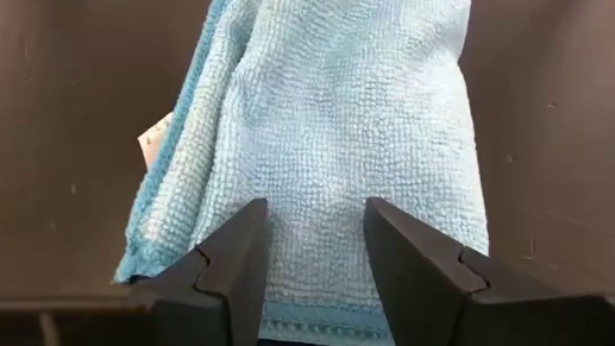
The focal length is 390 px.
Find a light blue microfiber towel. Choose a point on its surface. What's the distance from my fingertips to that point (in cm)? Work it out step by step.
Where the fingertips would meet: at (319, 218), depth ≈ 11.0 cm
Light blue microfiber towel: at (321, 117), depth ≈ 12.8 cm
Forward = object depth − fingertip depth = 12.8 − 11.0 = 1.8 cm
Right of the fingertips ≈ 0.2 cm
Down from the fingertips ≈ -3.0 cm
Total distance = √(forward² + right² + down²) = √(1.8² + 0.2² + (-3.0)²) = 3.5 cm
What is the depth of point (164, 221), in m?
0.109
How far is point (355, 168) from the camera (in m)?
0.119
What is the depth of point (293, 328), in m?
0.109
